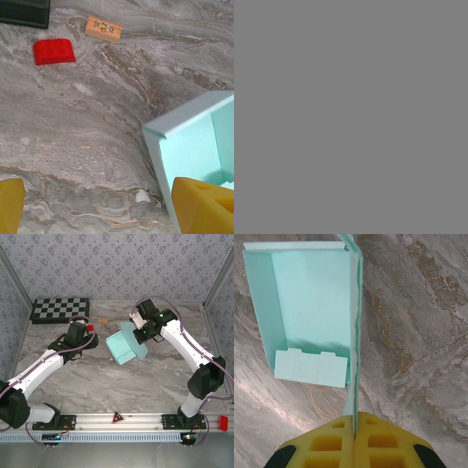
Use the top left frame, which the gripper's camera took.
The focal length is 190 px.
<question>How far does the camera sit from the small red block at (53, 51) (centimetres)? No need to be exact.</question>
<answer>Its depth is about 29 centimetres.</answer>
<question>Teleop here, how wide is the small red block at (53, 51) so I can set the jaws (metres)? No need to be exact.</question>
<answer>Somewhere near 0.04 metres.</answer>
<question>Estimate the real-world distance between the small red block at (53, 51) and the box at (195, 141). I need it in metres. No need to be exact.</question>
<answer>The distance is about 0.24 metres.</answer>
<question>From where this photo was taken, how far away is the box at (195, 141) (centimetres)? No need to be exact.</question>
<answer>Maybe 25 centimetres.</answer>
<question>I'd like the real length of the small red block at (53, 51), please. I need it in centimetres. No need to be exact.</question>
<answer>6 centimetres, roughly.</answer>
